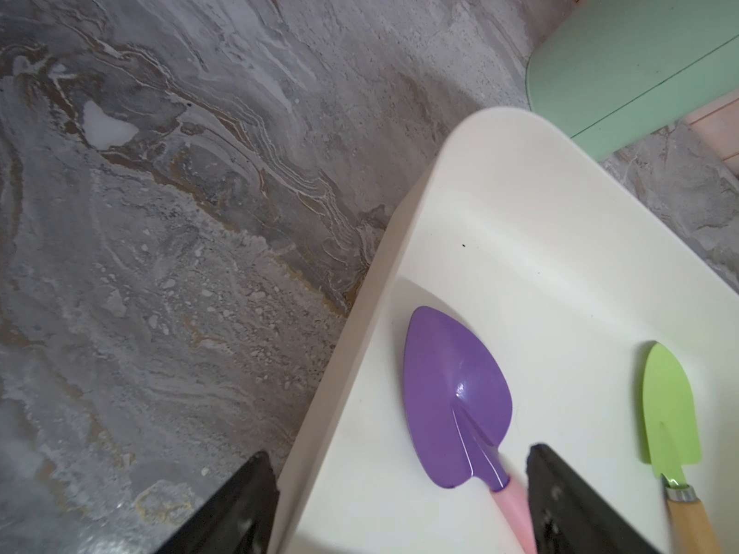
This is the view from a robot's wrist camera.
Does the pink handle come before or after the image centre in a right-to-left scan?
Before.
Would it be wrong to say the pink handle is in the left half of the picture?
Yes.
